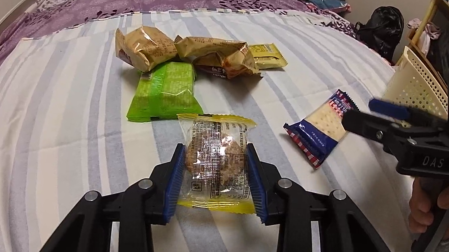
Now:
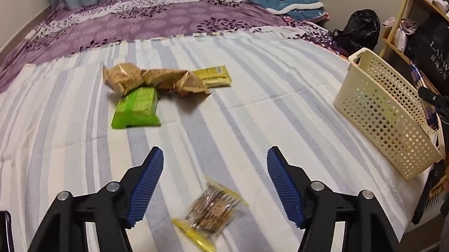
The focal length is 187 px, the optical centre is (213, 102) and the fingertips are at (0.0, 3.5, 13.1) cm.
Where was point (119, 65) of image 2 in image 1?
[140, 29]
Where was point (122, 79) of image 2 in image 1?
[146, 47]
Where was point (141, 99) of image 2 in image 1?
[174, 78]
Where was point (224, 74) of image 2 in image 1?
[275, 54]
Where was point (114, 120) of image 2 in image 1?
[133, 107]
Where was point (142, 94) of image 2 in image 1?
[175, 71]
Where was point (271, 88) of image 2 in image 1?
[326, 77]
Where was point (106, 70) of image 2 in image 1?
[122, 36]
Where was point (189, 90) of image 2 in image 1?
[248, 69]
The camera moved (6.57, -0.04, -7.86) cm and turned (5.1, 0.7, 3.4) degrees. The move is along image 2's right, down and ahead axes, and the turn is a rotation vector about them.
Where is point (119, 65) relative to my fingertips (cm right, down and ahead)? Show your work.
Same point in image 1: (140, 29)
Lens distortion: too large to triangulate
Estimated depth ≈ 27.1 cm
Right of the camera ≈ -15.4 cm
Down from the camera ≈ -6.1 cm
Offset = (right, down, depth) − fingertips = (-15.4, -6.1, 27.1) − (0.0, 3.5, 13.1) = (-15.4, -9.6, 14.0) cm
Would closing now pinch that exact spot? no
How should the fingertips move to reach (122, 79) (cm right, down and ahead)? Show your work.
Same point in image 1: (146, 47)
Lens distortion: too large to triangulate
Estimated depth ≈ 25.8 cm
Right of the camera ≈ -13.9 cm
Down from the camera ≈ -3.6 cm
Offset = (right, down, depth) − fingertips = (-13.9, -3.6, 25.8) − (0.0, 3.5, 13.1) = (-13.9, -7.1, 12.7) cm
Would closing now pinch that exact spot? no
